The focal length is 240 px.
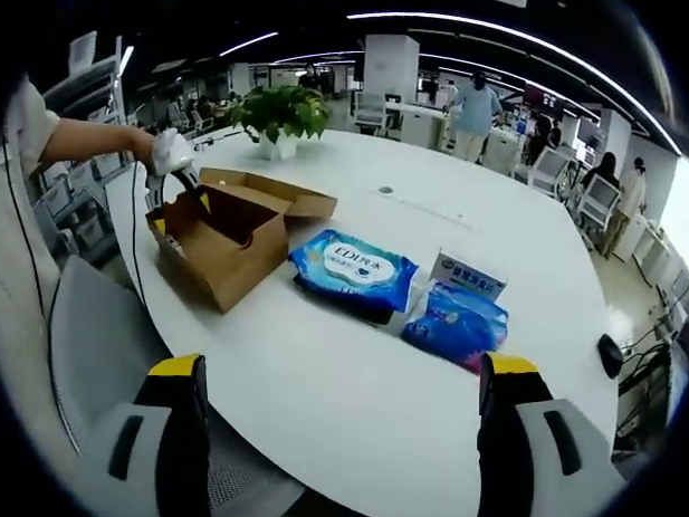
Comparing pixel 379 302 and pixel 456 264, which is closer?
pixel 379 302

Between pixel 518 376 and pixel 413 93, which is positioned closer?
pixel 518 376

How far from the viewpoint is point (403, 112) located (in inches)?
104.52

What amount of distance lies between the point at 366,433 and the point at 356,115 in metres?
3.55

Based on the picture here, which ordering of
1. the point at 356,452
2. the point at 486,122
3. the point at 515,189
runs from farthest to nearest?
the point at 486,122 → the point at 515,189 → the point at 356,452

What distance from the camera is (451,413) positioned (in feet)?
0.70

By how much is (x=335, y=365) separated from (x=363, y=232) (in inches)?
10.80

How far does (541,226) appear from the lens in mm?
531

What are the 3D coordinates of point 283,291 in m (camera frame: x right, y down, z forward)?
(-0.093, 0.051, 0.348)

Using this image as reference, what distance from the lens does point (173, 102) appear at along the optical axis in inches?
149.76

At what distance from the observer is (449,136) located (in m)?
2.55

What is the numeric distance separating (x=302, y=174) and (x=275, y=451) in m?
0.69

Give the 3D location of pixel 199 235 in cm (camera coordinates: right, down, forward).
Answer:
(-31.9, -5.1, 44.6)

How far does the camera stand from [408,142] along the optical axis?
9.466 ft

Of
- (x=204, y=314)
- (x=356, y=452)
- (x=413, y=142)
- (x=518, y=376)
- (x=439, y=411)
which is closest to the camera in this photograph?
(x=518, y=376)

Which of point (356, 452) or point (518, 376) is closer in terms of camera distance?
point (518, 376)

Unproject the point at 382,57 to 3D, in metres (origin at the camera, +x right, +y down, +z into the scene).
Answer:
(0.890, -4.643, 3.914)

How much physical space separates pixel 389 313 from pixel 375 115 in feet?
10.94

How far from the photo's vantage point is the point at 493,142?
215.6cm

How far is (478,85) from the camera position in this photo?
1716mm

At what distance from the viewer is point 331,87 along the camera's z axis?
16.037ft

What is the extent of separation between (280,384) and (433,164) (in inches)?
34.07

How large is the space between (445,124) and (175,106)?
620.3 cm
